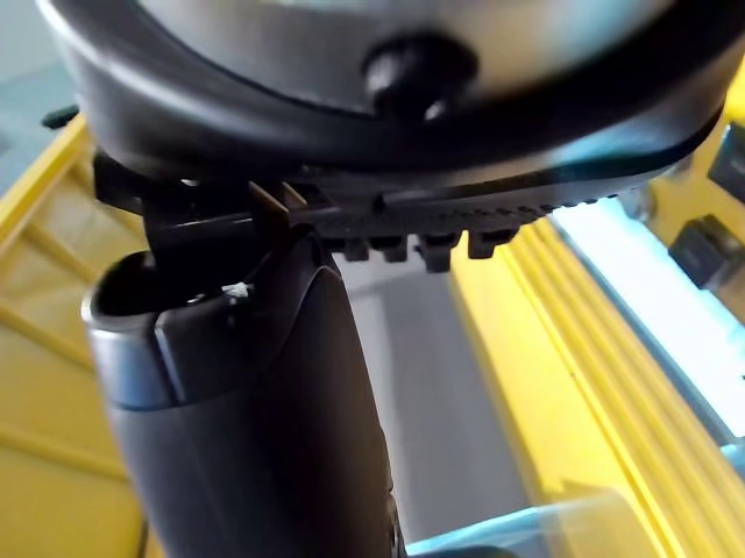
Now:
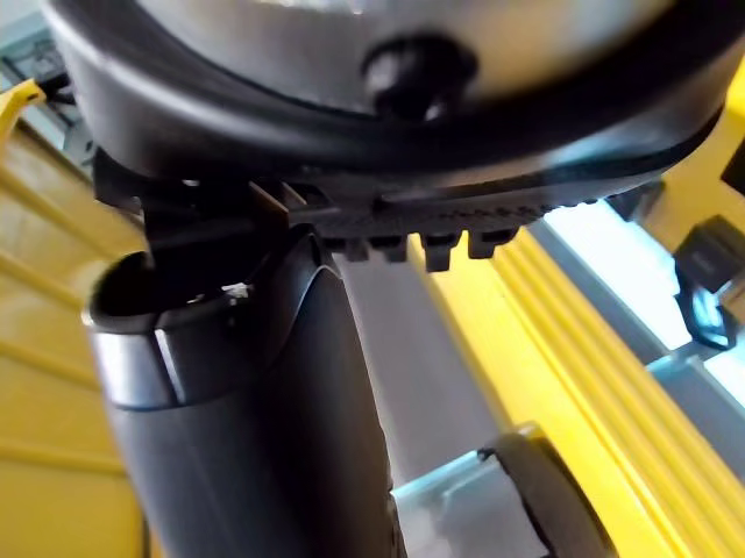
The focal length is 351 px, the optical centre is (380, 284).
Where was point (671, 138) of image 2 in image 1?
on the gripper
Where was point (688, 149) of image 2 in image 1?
on the gripper
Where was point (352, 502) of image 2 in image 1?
on the gripper
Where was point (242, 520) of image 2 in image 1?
on the gripper
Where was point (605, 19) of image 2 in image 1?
moved
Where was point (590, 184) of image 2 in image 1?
on the gripper
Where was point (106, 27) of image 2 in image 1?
on the gripper
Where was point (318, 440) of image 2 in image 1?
on the gripper
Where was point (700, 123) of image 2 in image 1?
on the gripper
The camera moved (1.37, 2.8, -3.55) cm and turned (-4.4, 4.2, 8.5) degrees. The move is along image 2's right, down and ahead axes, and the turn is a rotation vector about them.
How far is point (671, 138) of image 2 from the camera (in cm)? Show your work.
Same point in image 1: it moves with the camera, so can't triangulate
Depth ≈ 6.6 cm
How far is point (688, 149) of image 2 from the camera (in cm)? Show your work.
Same point in image 1: it moves with the camera, so can't triangulate
Depth ≈ 7.0 cm
